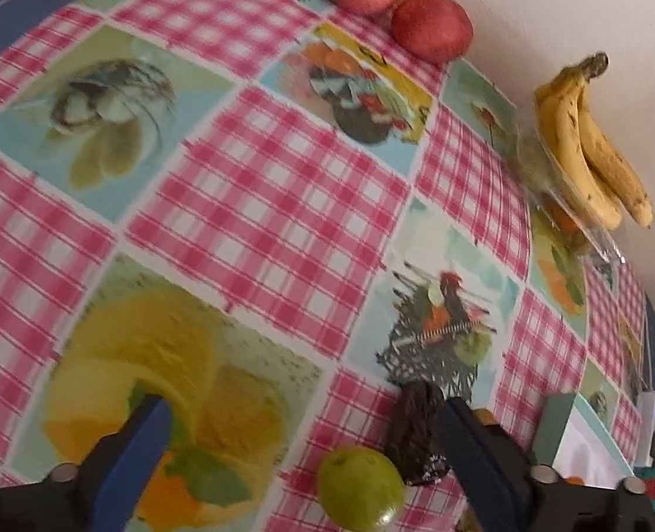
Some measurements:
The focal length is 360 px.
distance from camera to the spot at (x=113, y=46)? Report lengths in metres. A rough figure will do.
Approx. 0.17 m.

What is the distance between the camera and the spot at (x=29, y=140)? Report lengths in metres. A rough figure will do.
Approx. 0.14 m.

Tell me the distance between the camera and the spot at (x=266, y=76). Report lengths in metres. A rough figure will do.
Approx. 0.21 m.

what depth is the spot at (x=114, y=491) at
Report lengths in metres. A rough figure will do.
Approx. 0.06 m.

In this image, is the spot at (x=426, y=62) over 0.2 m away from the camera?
Yep.

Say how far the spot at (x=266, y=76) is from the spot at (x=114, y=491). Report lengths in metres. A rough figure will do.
Approx. 0.23 m.

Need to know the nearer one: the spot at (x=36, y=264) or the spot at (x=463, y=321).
The spot at (x=36, y=264).

